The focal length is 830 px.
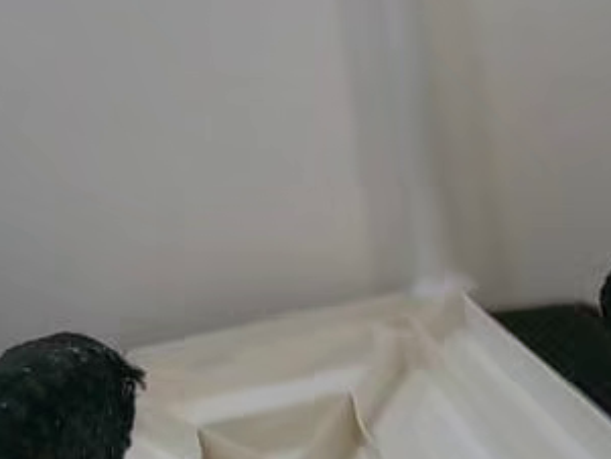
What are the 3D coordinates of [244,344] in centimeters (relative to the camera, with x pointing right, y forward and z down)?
(-4.8, 65.2, 9.1)

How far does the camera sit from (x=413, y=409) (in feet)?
1.772

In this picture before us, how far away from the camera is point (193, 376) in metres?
0.638

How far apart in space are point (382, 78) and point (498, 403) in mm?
312

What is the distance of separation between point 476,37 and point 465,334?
0.253 metres

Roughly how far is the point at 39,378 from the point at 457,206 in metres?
0.666

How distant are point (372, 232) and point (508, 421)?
10.89 inches

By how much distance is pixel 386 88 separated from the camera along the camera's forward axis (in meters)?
0.703

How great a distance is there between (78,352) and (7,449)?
20mm

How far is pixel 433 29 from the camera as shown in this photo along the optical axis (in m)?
0.691

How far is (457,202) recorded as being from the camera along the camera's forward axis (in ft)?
2.384

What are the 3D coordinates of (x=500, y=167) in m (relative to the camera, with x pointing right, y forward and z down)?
(0.170, 0.720, -0.053)

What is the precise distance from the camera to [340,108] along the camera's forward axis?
696 millimetres

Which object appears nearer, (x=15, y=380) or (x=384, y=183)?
(x=15, y=380)

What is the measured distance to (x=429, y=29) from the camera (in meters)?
0.691

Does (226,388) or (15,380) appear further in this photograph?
(226,388)

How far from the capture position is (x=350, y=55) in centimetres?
69.3

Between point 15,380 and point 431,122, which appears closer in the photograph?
point 15,380

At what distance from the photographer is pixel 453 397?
1.760 feet

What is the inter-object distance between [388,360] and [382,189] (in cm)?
18.0

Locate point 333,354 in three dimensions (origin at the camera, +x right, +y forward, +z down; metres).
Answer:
(0.022, 0.621, 0.095)
